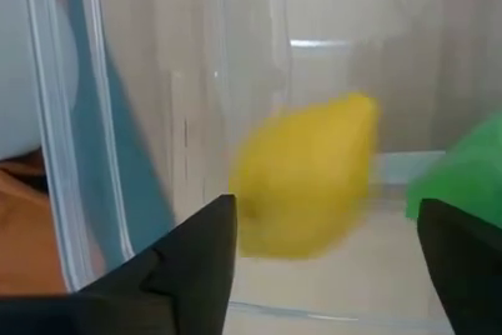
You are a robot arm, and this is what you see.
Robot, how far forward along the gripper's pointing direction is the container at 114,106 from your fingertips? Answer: Approximately 7.9 centimetres.
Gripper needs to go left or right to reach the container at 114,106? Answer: Hmm, left.
